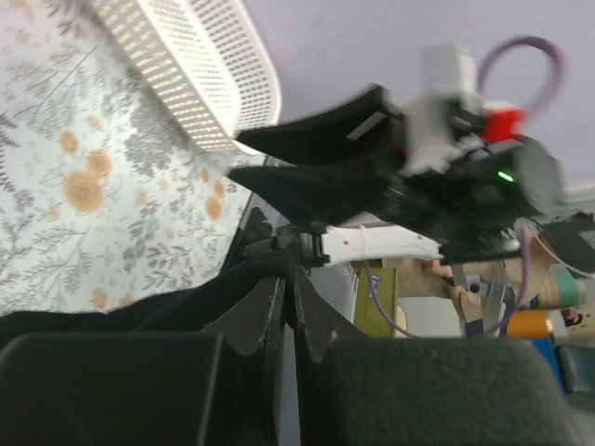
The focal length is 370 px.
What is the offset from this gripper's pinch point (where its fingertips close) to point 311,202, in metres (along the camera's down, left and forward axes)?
(-0.037, -0.018, 0.132)

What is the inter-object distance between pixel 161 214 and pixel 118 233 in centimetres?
7.4

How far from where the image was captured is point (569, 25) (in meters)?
0.538

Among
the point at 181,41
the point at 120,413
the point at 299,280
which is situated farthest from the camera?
the point at 181,41

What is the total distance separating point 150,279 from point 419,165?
13.92 inches

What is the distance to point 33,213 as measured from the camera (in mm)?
346

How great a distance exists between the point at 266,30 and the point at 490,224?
0.535m

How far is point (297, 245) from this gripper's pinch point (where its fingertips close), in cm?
44.6

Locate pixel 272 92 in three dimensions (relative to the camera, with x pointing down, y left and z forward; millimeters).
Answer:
(-246, 32, 668)

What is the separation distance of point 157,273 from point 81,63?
0.264m

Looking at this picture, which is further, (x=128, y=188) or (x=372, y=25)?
(x=372, y=25)

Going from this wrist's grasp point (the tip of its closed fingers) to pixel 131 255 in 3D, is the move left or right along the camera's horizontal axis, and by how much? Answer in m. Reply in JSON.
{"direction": "left", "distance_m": 0.190}

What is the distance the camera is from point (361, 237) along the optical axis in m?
0.618

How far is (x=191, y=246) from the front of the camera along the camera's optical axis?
53.1cm

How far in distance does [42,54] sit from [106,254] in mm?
221

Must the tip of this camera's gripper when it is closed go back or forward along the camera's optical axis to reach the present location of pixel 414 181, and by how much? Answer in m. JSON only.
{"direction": "forward", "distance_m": 0.121}

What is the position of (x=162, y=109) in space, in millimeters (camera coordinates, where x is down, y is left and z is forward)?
(-169, 185, 523)

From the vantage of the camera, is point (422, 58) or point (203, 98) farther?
point (422, 58)

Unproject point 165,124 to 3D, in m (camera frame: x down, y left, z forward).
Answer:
(-0.147, 0.180, 0.524)

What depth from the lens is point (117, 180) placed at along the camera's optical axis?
0.438 m

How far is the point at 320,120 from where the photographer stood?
0.921 ft

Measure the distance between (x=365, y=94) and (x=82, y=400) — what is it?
0.273 m

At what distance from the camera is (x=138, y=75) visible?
49.3 cm

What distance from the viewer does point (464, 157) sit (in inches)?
10.30

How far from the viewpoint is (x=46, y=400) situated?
0.099ft

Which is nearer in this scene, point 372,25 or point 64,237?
point 64,237

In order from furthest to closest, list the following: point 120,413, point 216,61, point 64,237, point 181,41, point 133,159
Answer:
point 216,61
point 181,41
point 133,159
point 64,237
point 120,413
